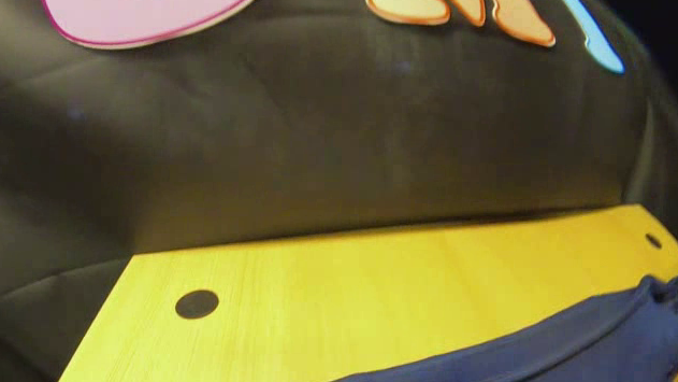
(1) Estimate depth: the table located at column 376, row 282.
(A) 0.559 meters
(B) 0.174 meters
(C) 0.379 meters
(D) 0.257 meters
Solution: C
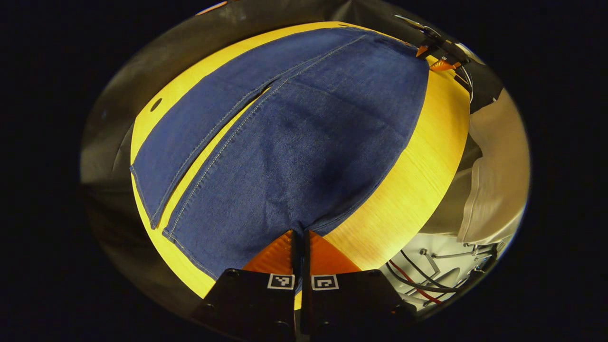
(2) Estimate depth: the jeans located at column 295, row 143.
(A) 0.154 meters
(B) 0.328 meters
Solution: A
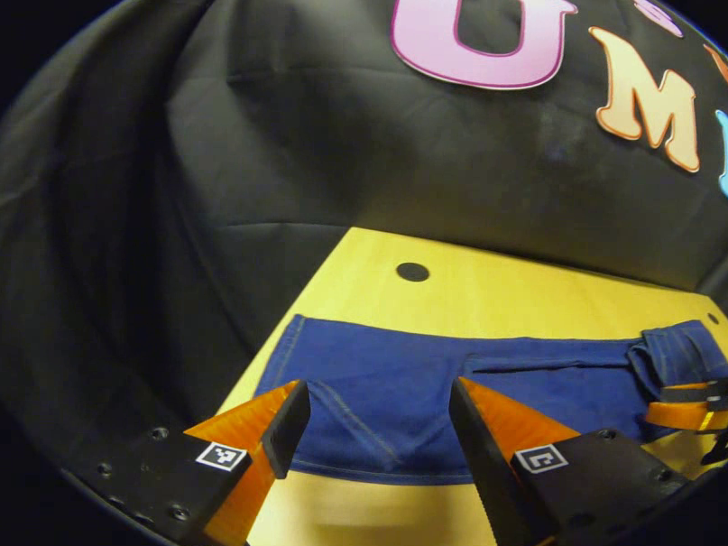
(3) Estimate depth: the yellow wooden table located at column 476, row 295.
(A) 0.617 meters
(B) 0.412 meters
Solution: B
